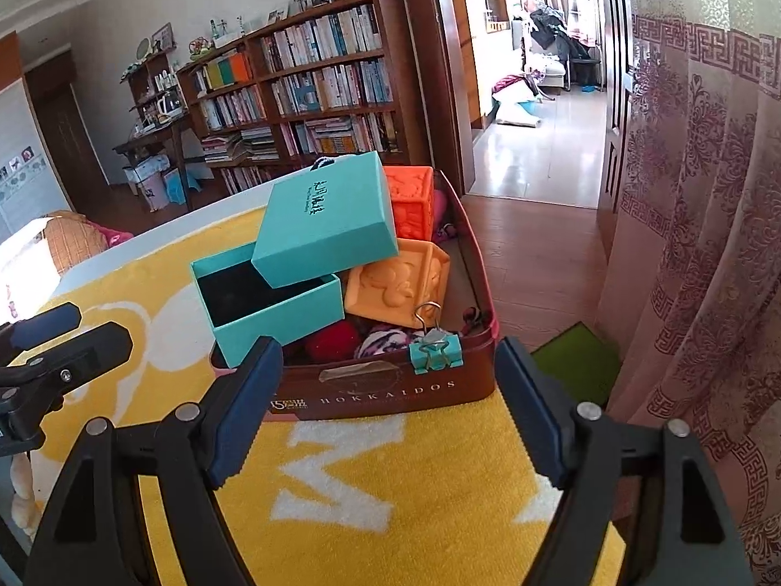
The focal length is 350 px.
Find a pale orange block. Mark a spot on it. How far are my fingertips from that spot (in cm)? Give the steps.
Where the fingertips would meet: at (389, 344), depth ≈ 12.9 cm
Pale orange block: at (400, 285), depth ≈ 21.4 cm
Ahead = object depth - fingertip depth = 21.4 - 12.9 = 8.5 cm
Right of the fingertips ≈ 0.7 cm
Down from the fingertips ≈ -1.4 cm
Total distance = sqrt(ahead^2 + right^2 + down^2) = sqrt(8.5^2 + 0.7^2 + (-1.4)^2) = 8.6 cm
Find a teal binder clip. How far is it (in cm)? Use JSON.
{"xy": [437, 353], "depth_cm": 15.9}
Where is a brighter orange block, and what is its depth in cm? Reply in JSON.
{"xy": [411, 200], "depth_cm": 24.4}
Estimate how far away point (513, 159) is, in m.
2.143
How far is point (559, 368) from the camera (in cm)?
78.4
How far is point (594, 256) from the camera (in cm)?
124.4
